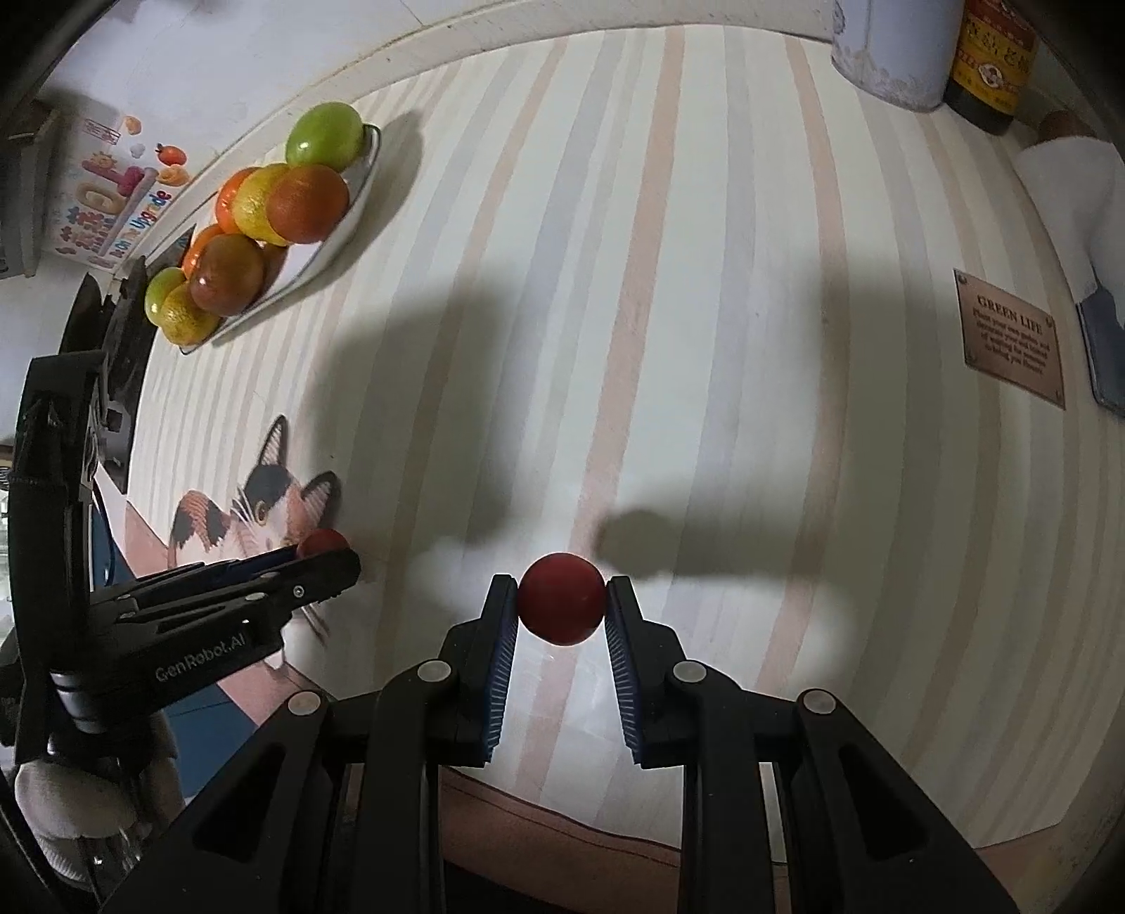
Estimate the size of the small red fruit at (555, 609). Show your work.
Real size ≈ 2.4 cm
Edges: (541, 637), (583, 559)
Size in the image = √((583 − 541)² + (637 − 559)²) = 89 px
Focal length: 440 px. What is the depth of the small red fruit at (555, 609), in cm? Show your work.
Depth = focal length × real size / size in the image = 440 × 2.4 / 89 = 11.9 cm
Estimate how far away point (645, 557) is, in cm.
15.3
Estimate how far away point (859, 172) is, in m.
0.13
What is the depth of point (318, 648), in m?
0.20
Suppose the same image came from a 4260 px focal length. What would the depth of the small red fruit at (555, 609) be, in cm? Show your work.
Depth = focal length × real size / size in the image = 4260 × 2.4 / 89 = 114.9 cm
